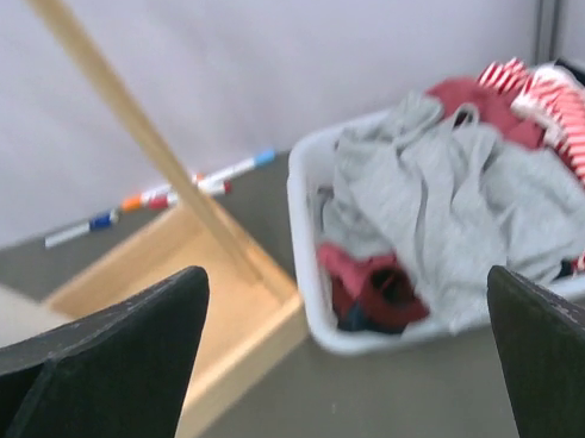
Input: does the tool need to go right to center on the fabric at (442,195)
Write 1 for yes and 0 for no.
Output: 1
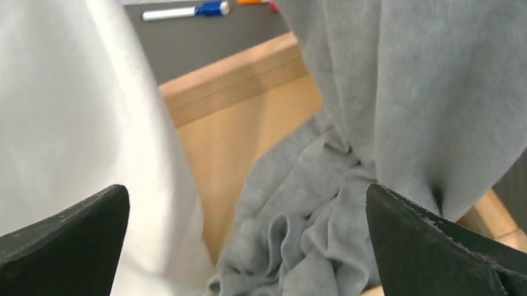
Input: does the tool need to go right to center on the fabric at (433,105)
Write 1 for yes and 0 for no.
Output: 1
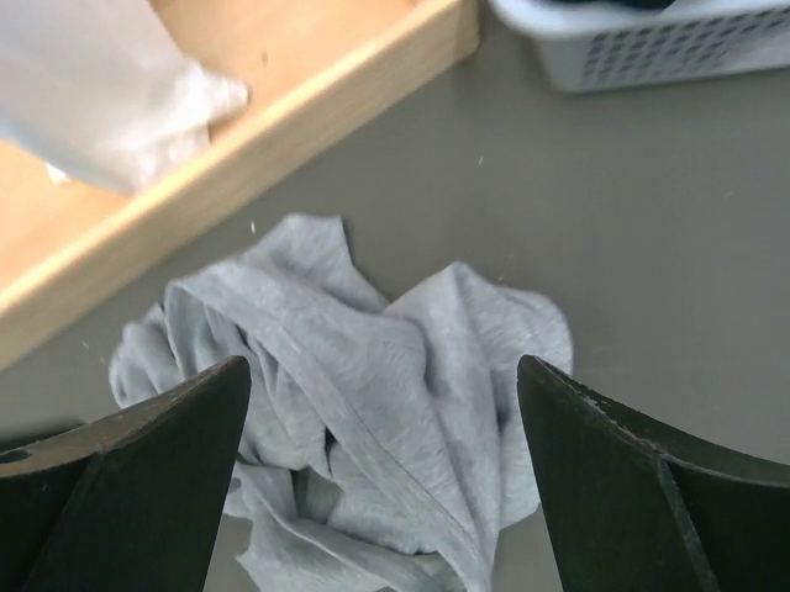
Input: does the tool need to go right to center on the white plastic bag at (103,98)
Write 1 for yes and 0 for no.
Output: 0
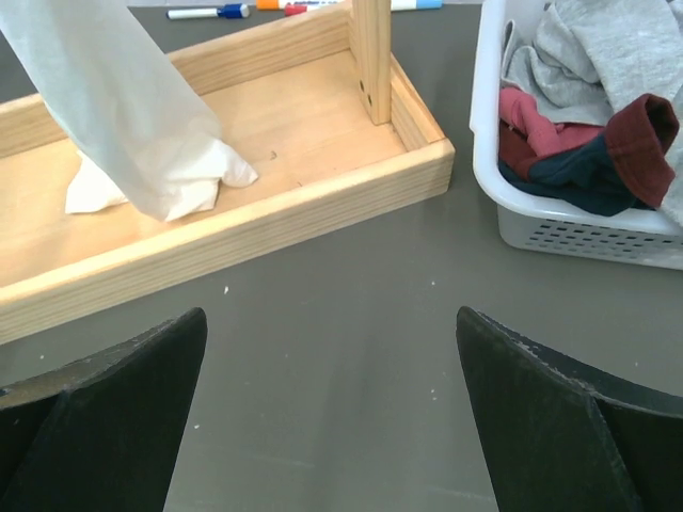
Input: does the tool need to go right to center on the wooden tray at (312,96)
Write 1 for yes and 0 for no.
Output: 0
